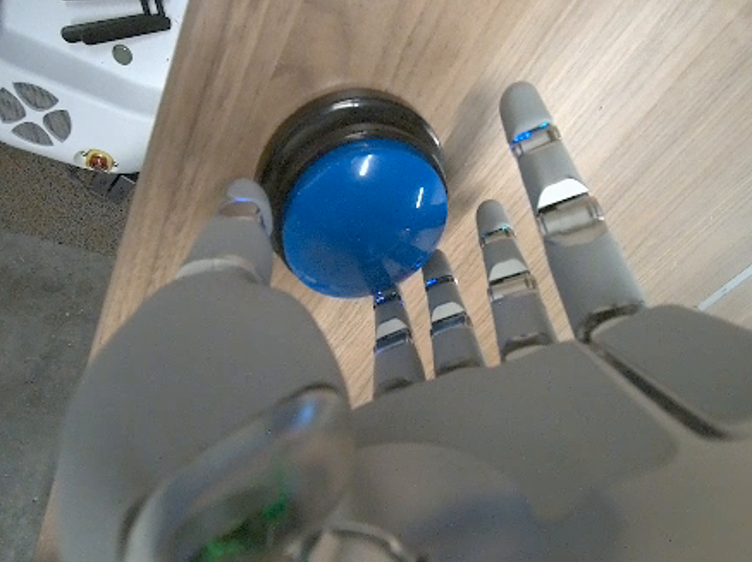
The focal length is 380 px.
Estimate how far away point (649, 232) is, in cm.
26.7
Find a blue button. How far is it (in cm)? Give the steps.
Pixel: (363, 220)
Edge pixels: (283, 218), (446, 218)
Size in pixels = 446 − 283 = 163 px
Real size ≈ 6.6 cm
Depth = focal length × real size / size in pixels = 380 × 6.6 / 163 = 15.4 cm
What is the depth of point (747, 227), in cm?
29.6
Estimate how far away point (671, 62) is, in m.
0.18
